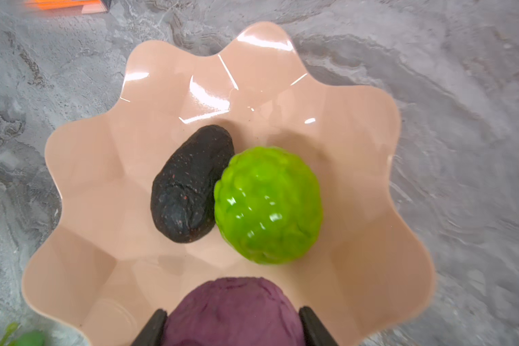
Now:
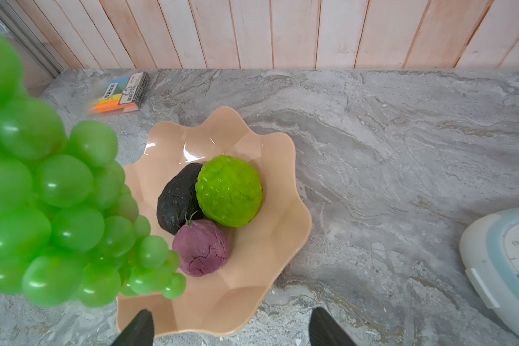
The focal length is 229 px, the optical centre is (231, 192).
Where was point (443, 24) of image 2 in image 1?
out of view
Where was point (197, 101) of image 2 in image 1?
[202, 5]
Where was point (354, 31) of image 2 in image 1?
out of view
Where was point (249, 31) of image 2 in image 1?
out of view
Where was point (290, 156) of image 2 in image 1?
[387, 137]
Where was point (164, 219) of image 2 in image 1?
[165, 222]
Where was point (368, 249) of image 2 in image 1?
[461, 280]
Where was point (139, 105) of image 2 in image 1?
[108, 4]
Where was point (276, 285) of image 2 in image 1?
hidden
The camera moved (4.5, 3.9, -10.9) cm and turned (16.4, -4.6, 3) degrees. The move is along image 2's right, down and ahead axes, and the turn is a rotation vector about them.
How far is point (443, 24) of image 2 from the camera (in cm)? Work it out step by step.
Same point in image 1: out of view, so can't triangulate
Estimated depth ≈ 30.8 cm
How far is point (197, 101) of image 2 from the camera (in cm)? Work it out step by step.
Same point in image 1: (202, 5)
Lens distortion: small, but non-square pixels can throw off triangulation
Estimated depth ≈ 43.3 cm
